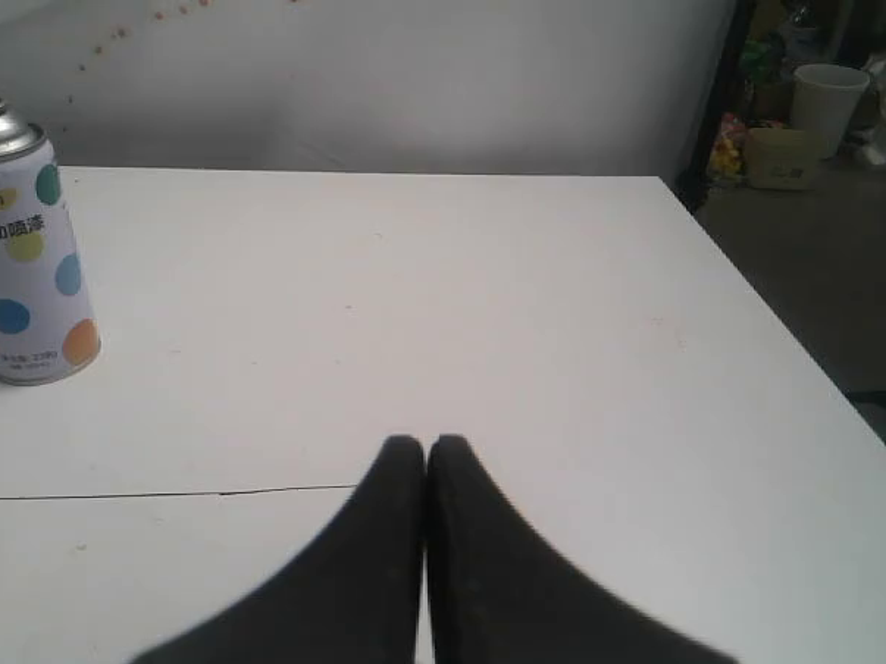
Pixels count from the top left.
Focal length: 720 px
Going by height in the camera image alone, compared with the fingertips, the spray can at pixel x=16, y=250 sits higher.
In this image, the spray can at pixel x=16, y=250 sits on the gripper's left.
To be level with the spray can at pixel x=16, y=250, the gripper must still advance 0.253 metres.
